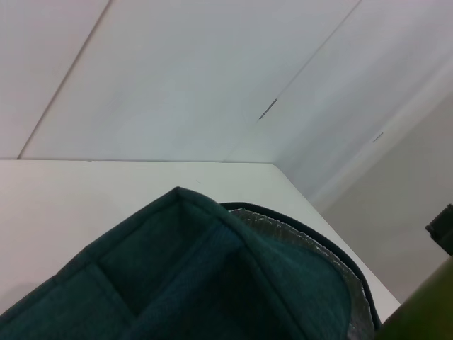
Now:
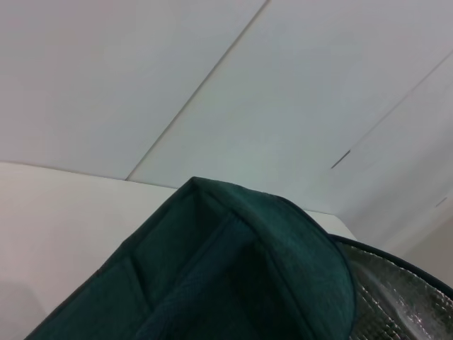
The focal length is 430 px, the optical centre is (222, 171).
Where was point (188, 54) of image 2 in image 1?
[59, 13]
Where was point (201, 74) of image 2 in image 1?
[82, 35]
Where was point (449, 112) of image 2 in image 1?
[377, 50]
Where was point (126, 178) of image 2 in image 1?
[18, 157]
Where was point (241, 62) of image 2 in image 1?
[129, 17]
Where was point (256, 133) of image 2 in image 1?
[167, 93]
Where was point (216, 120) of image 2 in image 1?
[114, 83]
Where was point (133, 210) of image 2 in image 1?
[28, 193]
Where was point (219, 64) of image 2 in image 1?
[103, 22]
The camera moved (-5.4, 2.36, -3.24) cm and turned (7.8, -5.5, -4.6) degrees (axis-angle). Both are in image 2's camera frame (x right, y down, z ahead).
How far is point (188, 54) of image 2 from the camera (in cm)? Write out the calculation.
Same point in image 1: (59, 13)
Lens distortion: small
Without the rotation = (59, 13) rotated by (-7.8, 5.5, 4.6) degrees = (120, 70)
Shift in x = 120 - 188 = -68 px
Pixels from centre = 120 - 222 = -102 px
Depth = (focal length * move right - pixels from centre * move ahead) / shift = (430 * (-5.4) - (-102) * (-3.24)) / (-68) = (-2322 - 330.48) / (-68) = -2652.48 / (-68) = 39.0 cm
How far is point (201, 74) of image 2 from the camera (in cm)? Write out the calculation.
Same point in image 1: (82, 35)
Lens distortion: small
Without the rotation = (82, 35) rotated by (-7.8, 5.5, 4.6) degrees = (139, 91)
Shift in x = 139 - 201 = -62 px
Pixels from centre = 139 - 222 = -83 px
Depth = (focal length * move right - pixels from centre * move ahead) / shift = (430 * (-5.4) - (-83) * (-3.24)) / (-62) = (-2322 - 268.92) / (-62) = -2590.92 / (-62) = 41.8 cm
